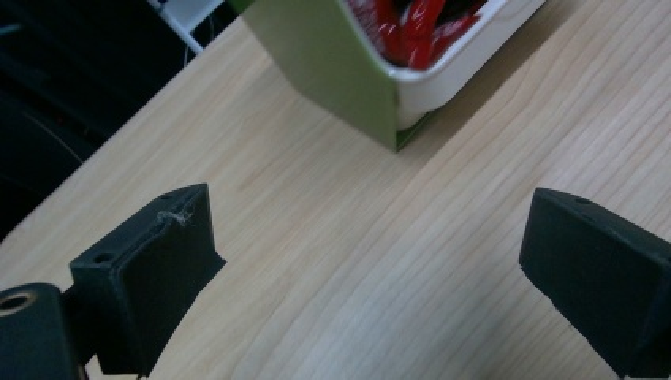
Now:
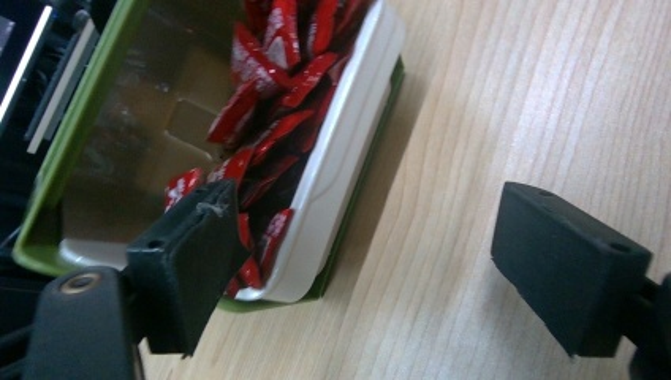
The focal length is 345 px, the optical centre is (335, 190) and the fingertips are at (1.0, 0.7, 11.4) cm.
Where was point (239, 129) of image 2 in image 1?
out of view
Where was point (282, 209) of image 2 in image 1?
[466, 15]
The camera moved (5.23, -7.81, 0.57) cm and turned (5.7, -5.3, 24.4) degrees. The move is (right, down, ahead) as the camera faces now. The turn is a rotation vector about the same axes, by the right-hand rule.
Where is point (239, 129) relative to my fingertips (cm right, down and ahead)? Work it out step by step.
Match in image 1: out of view, so can't triangulate
Depth ≈ 13.2 cm
Right of the camera = (x − centre x) × depth / focal length = (239 − 335) × 13.2 / 345 = -3.7 cm
Down from the camera = (y − centre y) × depth / focal length = (129 − 190) × 13.2 / 345 = -2.3 cm
From the fingertips = (right, down, depth) − fingertips = (-3.7, -2.3, 13.2) − (1.0, 0.7, 11.4) = (-4.7, -3.0, 1.8) cm
Between the fingers? no
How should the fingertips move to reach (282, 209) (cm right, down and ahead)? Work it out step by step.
Match in image 1: (466, 15)
Lens distortion: small
Corrected for the turn = (466, 15) rotated by (-5.7, 5.3, -24.4) degrees = (419, 8)
Parallax in y = 8 − 209 = -201 px
Pixels from centre = 8 − 190 = -182 px
Depth = (focal length × move down − pixels from centre × move ahead) / parallax = (345 × (-7.81) − (-182) × 0.57) / (-201) = (-2694.45 − (-103.74)) / (-201) = -2590.71 / (-201) = 12.9 cm
Right of the camera = (x − centre x) × depth / focal length = (282 − 335) × 12.9 / 345 = -2.0 cm
Down from the camera = (y − centre y) × depth / focal length = (209 − 190) × 12.9 / 345 = 0.7 cm
From the fingertips = (right, down, depth) − fingertips = (-2.0, 0.7, 12.9) − (1.0, 0.7, 11.4) = (-3.0, 0.0, 1.5) cm
Between the fingers? maybe
